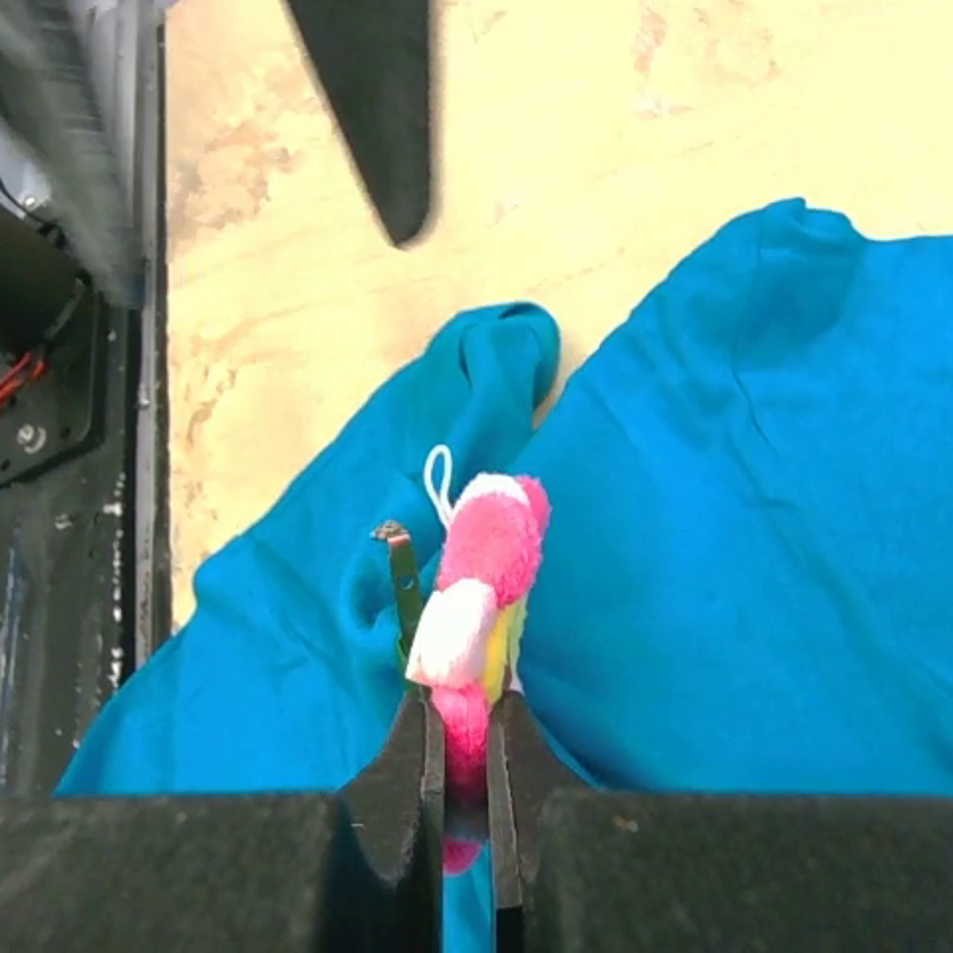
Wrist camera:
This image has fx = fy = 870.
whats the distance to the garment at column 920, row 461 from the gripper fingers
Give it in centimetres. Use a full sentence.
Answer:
The separation between the fingertips and the garment measures 15.9 centimetres.
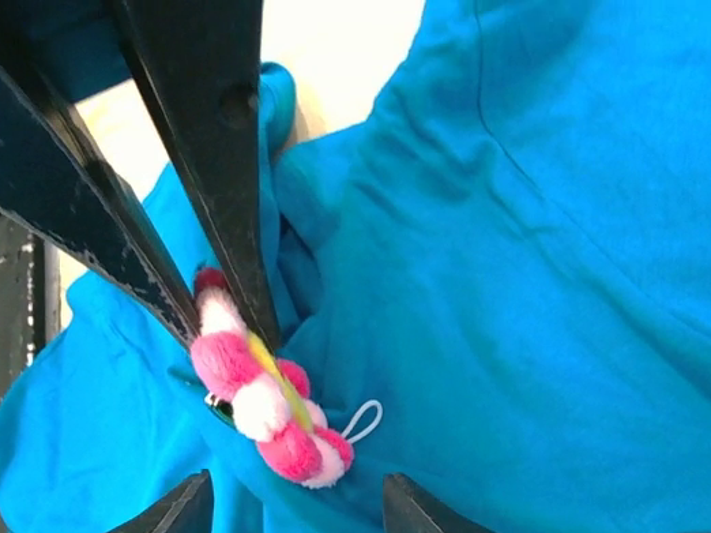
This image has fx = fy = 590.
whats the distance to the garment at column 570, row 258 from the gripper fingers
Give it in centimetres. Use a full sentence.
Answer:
The separation between the fingertips and the garment at column 570, row 258 measures 10.8 centimetres.
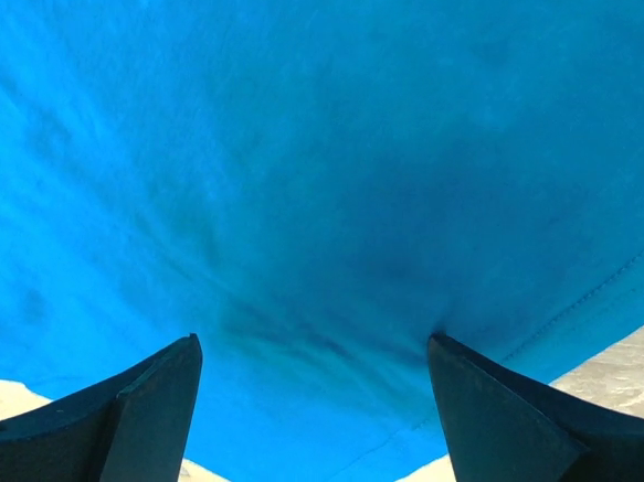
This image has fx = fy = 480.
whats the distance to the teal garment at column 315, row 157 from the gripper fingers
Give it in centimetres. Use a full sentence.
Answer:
The separation between the fingertips and the teal garment measures 5.9 centimetres.
